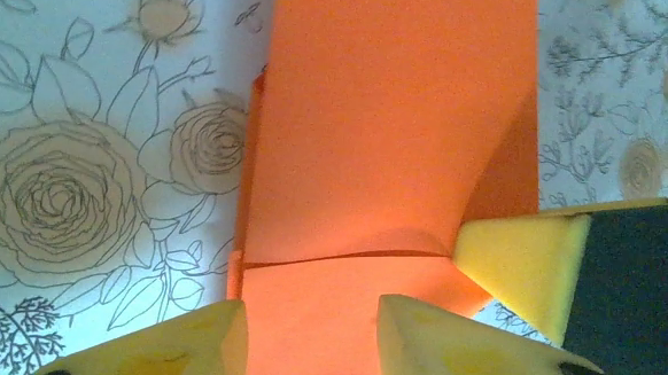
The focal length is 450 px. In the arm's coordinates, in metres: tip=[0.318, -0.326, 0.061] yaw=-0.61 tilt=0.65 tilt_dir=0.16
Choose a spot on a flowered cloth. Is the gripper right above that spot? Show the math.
Flowered cloth: pixel (71, 52)
Going straight down, the gripper lands at: (247, 273)
Gap right in the picture: about -0.043 m
Gap up in the picture: about 0.060 m
Picture right, in the arm's axes = (cos(yaw), sin(yaw)) = (cos(-0.61), sin(-0.61)) = (0.820, -0.573)
Picture up, in the arm's axes = (-sin(yaw), cos(yaw)) = (0.573, 0.820)
Move = gap right * picture right + gap up * picture up = -0.043 * (0.820, -0.573) + 0.060 * (0.573, 0.820) = (-0.001, 0.074) m
Goal = tip + move = (0.318, -0.326) + (-0.001, 0.074) = (0.317, -0.252) m
Length of the move = sqrt((-0.001)^2 + 0.074^2) = 0.074 m
Lined up (within 0.02 m)? 0.074 >= 0.02, so no
